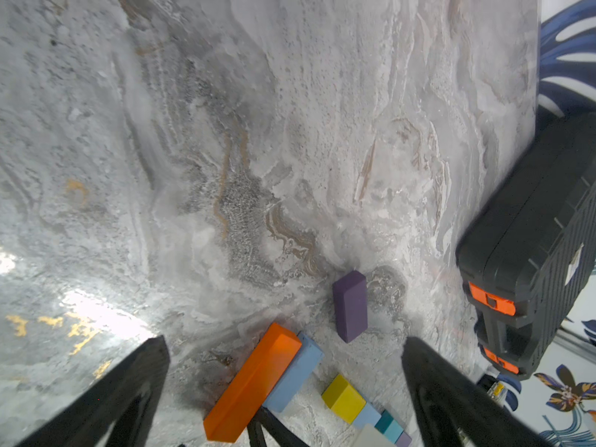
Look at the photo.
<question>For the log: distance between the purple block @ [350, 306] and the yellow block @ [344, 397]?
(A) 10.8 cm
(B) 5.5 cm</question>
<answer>A</answer>
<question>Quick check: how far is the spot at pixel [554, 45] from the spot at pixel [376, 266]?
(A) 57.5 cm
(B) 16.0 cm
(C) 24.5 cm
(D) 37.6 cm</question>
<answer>D</answer>
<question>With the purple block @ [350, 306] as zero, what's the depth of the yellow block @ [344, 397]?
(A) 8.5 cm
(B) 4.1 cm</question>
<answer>B</answer>
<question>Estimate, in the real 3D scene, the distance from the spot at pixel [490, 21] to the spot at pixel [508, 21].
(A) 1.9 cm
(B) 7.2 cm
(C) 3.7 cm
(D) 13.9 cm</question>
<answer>C</answer>
